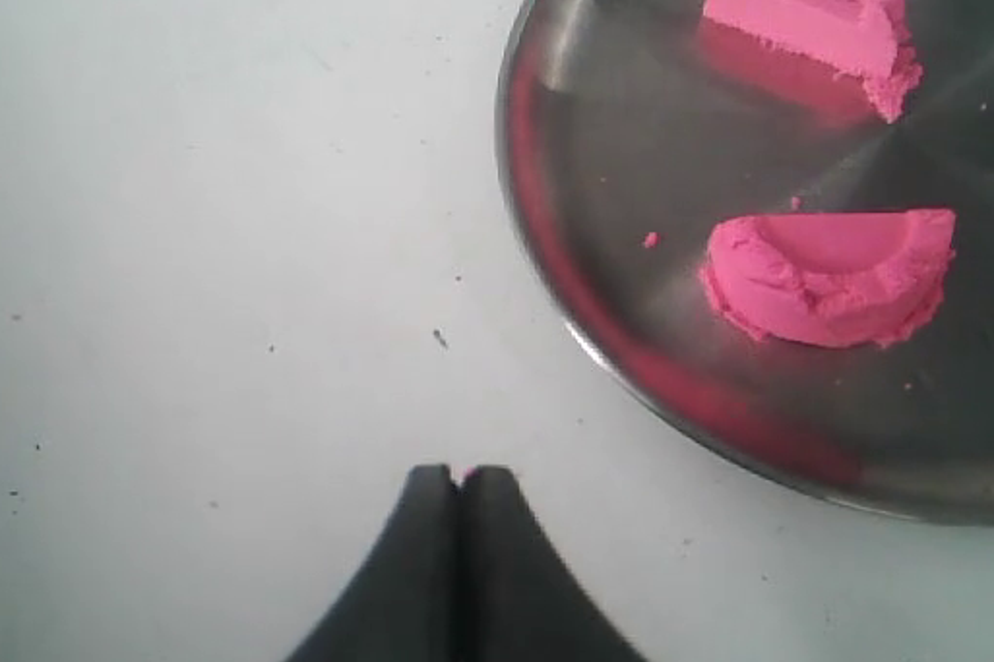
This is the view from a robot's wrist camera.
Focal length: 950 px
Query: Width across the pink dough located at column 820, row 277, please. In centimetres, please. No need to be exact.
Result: 4
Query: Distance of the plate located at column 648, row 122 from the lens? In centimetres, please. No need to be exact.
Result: 33
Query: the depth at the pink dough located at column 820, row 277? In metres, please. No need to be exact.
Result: 0.27
